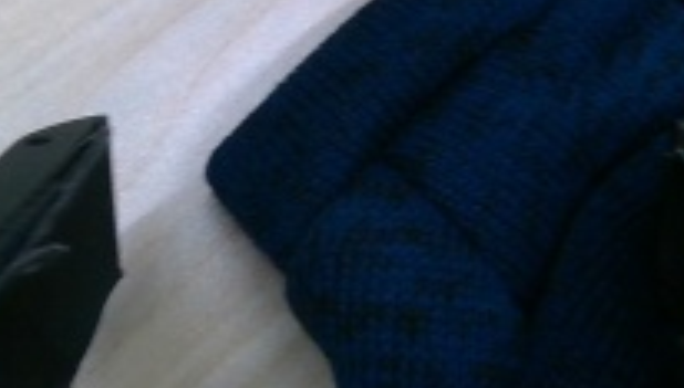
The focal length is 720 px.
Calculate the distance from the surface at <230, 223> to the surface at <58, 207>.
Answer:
44mm
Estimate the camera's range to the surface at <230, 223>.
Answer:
118mm
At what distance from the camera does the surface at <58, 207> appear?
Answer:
76mm
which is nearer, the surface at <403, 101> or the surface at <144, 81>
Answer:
the surface at <403, 101>
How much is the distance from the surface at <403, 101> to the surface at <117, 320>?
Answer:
57mm
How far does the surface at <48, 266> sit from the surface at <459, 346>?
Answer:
45mm
